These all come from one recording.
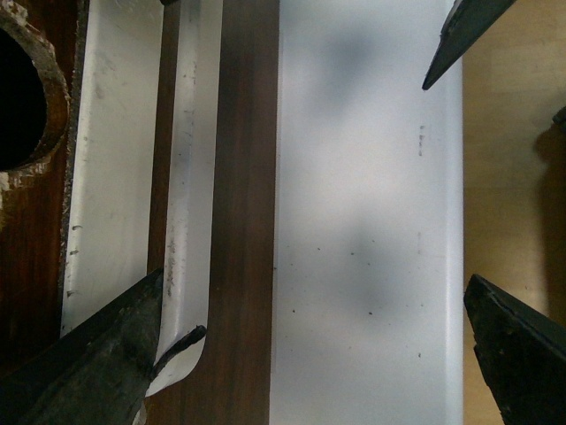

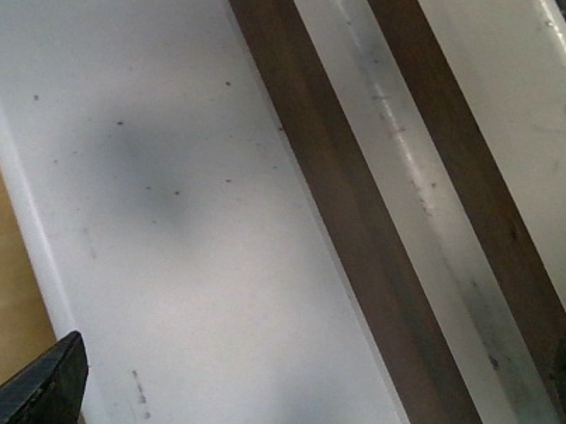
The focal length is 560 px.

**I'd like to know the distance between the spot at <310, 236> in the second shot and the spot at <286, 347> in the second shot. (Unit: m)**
0.052 m.

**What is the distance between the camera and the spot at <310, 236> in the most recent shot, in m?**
0.261 m.

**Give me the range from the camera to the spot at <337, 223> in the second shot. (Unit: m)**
0.243 m.

